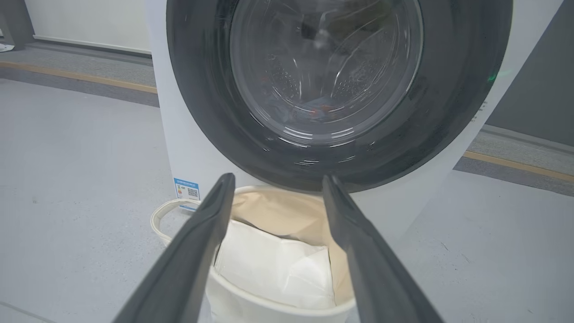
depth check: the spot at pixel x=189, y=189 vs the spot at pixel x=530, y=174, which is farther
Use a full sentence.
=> Between the spot at pixel x=189, y=189 and the spot at pixel x=530, y=174, the one lying at greater depth is the spot at pixel x=530, y=174.
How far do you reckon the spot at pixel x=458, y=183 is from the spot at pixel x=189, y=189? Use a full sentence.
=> The straight-line distance between the spot at pixel x=458, y=183 and the spot at pixel x=189, y=189 is 1159 millimetres.
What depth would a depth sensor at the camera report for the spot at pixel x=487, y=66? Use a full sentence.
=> The photo places the spot at pixel x=487, y=66 at a depth of 284 millimetres.
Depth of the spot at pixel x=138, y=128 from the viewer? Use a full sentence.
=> The z-distance from the camera to the spot at pixel x=138, y=128 is 986 millimetres.
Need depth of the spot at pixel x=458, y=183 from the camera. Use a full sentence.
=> From where the picture was taken, the spot at pixel x=458, y=183 is about 1018 millimetres away.
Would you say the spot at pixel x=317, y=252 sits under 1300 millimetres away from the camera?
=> Yes.
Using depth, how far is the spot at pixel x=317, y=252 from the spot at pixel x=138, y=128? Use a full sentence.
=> The spot at pixel x=317, y=252 and the spot at pixel x=138, y=128 are 955 millimetres apart.
